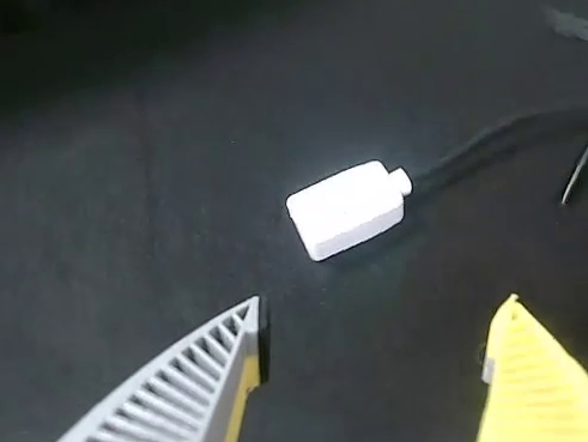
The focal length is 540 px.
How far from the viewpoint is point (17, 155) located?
0.336 meters

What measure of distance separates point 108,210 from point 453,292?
186 millimetres

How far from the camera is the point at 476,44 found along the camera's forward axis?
29.8 cm

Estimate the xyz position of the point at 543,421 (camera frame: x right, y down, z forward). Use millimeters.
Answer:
(39, 31, 86)

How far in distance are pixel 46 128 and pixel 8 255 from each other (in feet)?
0.286

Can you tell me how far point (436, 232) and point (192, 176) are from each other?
5.25 inches

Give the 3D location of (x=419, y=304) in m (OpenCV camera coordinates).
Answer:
(0.054, 0.036, 0.236)

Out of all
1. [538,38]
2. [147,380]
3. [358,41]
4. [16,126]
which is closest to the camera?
[147,380]

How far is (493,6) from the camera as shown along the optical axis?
0.309 meters

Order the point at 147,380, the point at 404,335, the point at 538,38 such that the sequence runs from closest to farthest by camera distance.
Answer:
1. the point at 147,380
2. the point at 404,335
3. the point at 538,38

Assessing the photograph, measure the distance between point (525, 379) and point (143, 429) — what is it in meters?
0.065

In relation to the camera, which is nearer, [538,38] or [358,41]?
[538,38]

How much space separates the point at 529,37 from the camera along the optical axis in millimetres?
292

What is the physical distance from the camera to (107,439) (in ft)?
0.281

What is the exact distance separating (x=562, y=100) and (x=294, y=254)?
0.152 m

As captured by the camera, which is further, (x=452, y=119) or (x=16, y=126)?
(x=16, y=126)

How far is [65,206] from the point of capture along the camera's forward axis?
1.010 ft

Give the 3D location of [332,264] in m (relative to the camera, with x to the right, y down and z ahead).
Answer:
(0.018, 0.020, 0.254)

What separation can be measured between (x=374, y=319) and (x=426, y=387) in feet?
0.115

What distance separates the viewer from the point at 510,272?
0.234 m

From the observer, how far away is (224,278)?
0.264 m

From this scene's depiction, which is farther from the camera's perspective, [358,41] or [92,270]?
[358,41]

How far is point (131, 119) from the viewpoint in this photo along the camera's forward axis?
1.079 ft
